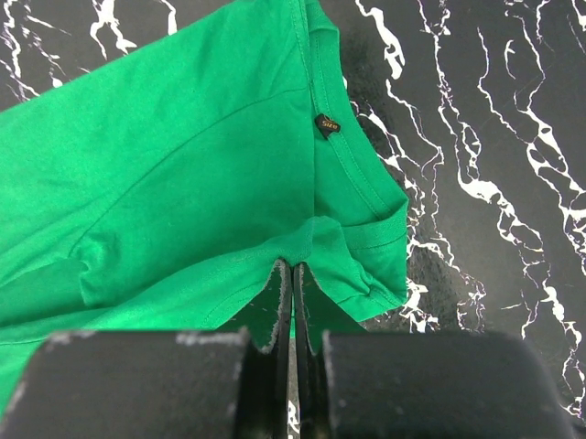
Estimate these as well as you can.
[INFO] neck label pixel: x=326, y=124
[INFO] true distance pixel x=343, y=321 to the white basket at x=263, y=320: No white basket visible.
